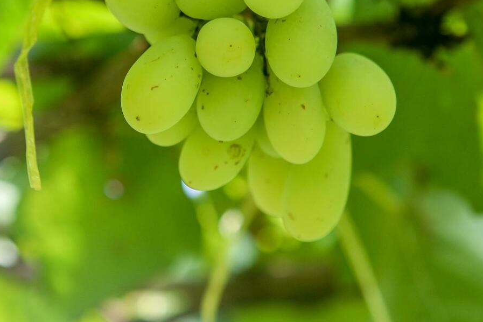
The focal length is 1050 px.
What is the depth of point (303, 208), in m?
0.34
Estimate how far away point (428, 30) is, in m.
0.47
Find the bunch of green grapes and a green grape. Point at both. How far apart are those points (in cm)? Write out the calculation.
Bunch of green grapes: pixel (246, 71), depth ≈ 33.4 cm
Green grape: pixel (319, 188), depth ≈ 34.2 cm
Offset across the image ≈ 4.5 cm
Depth offset = 34.2 - 33.4 = 0.8 cm
Straight-line distance = √(offset across the image² + depth offset²) = √(4.5² + 0.8²) = 4.6 cm
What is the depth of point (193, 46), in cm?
33.1
